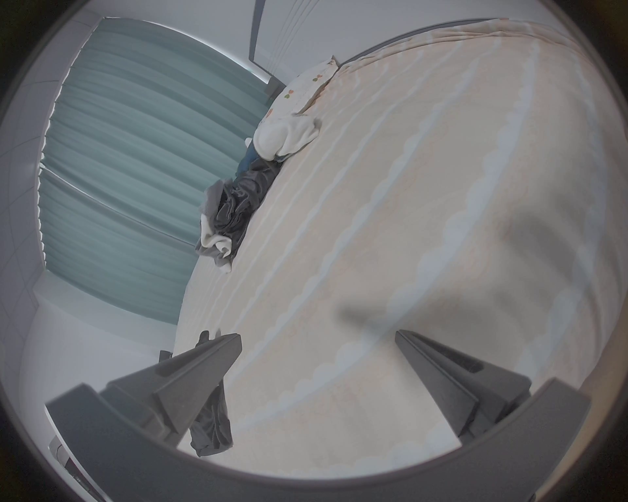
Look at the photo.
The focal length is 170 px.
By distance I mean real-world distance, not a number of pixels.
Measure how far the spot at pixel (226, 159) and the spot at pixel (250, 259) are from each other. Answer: 143.9 cm
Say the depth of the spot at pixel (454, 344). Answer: 6.6 cm
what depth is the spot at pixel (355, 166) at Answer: 18.5 cm
